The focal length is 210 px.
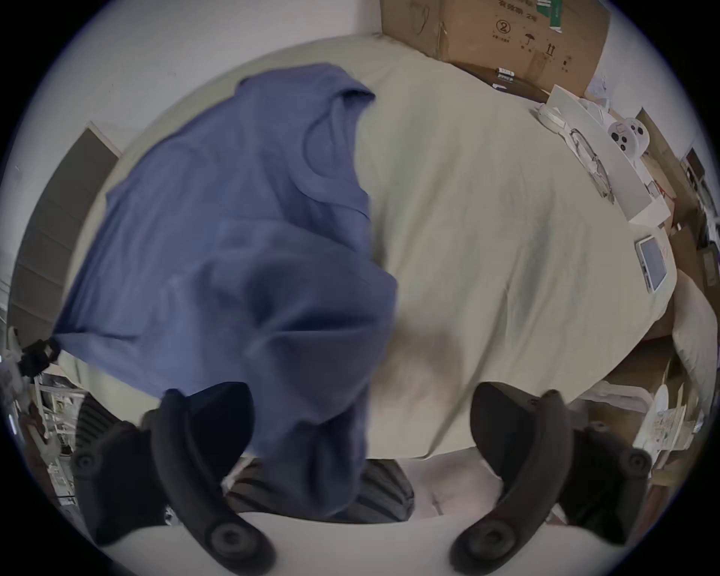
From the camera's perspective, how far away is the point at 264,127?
18.4 centimetres

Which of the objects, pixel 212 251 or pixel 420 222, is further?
pixel 212 251

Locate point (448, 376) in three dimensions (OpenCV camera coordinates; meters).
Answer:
(0.050, 0.050, 0.108)

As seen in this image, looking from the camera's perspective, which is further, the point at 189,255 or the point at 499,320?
the point at 189,255

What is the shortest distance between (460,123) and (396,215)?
0.504 ft

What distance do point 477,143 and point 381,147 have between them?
0.323 feet

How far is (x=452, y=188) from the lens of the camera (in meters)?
0.142

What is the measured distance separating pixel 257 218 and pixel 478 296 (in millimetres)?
202

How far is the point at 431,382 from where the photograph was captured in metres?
0.108

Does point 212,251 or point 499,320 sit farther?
point 212,251

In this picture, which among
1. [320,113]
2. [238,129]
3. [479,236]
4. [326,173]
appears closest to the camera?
[479,236]

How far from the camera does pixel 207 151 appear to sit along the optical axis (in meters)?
0.247

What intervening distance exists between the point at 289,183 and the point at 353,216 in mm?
66

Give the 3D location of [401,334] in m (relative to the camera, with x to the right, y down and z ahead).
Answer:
(0.024, 0.026, 0.117)

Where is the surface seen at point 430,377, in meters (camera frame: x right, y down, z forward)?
(0.040, 0.050, 0.109)

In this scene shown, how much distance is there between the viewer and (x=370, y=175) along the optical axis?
150 millimetres

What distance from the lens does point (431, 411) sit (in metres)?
0.105

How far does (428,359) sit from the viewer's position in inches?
4.40

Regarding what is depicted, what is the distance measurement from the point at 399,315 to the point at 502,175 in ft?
0.514

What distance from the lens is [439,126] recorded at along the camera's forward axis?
165 mm

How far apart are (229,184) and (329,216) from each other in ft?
0.611

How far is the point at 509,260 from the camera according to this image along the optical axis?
0.123 m

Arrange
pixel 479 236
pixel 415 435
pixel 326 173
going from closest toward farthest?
pixel 415 435 → pixel 479 236 → pixel 326 173
